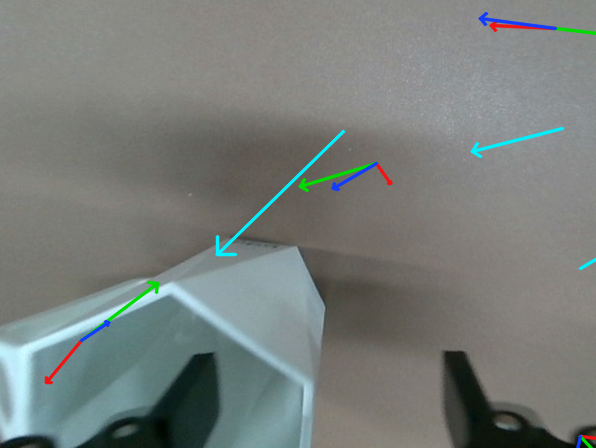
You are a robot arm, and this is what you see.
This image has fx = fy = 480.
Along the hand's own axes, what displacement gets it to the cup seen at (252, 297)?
0.022 m to the left, 0.031 m up and 0.016 m back.
